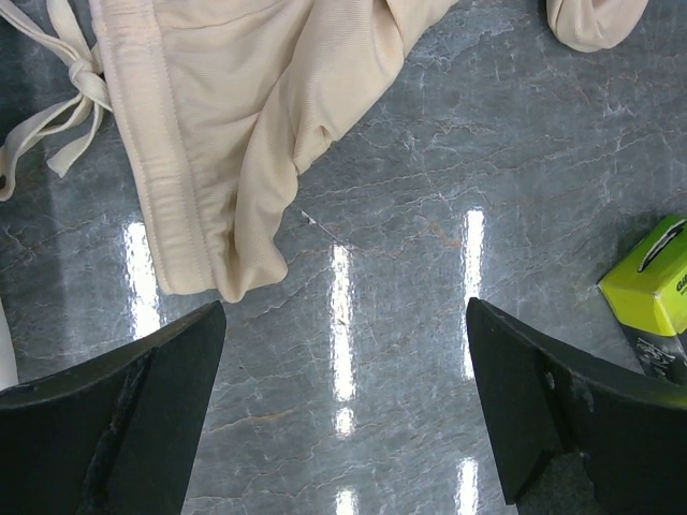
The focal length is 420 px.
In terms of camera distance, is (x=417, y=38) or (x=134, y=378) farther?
(x=417, y=38)

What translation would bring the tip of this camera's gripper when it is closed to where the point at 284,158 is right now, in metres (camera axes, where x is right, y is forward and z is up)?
(-0.036, 0.096, 0.077)

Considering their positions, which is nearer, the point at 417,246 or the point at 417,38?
the point at 417,38

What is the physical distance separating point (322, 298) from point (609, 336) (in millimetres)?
275

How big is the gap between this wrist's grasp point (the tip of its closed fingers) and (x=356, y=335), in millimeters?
158

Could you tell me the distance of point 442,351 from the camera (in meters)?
0.328

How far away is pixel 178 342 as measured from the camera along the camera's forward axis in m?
0.110

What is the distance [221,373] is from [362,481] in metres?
0.141

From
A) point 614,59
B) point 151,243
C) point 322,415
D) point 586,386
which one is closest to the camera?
point 586,386

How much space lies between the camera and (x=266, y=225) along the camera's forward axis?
244 millimetres

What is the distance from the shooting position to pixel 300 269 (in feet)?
0.930

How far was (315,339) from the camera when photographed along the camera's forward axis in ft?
0.964

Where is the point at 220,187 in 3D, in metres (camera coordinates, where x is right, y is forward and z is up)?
(-0.074, 0.240, 0.041)

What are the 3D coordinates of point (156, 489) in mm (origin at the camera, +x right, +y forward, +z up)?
(-45, 97, -54)

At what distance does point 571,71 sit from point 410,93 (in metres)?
0.143

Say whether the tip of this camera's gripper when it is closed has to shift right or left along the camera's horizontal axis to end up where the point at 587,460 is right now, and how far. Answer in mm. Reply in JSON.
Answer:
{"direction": "right", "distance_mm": 44}

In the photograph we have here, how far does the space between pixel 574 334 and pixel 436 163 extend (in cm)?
20.2

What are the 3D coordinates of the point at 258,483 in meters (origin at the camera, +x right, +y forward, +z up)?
(-0.065, 0.296, -0.159)

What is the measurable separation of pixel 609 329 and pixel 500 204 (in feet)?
0.557

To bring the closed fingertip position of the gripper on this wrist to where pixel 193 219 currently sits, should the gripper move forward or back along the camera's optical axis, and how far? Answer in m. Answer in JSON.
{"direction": "forward", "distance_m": 0.088}

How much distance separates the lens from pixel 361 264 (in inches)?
11.68

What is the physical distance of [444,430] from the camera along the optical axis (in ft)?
1.112

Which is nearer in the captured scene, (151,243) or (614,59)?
(151,243)

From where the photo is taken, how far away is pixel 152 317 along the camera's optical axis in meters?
0.259

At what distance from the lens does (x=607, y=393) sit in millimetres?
69

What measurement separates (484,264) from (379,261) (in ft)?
0.292

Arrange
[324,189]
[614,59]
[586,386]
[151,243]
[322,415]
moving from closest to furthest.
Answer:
1. [586,386]
2. [151,243]
3. [324,189]
4. [322,415]
5. [614,59]
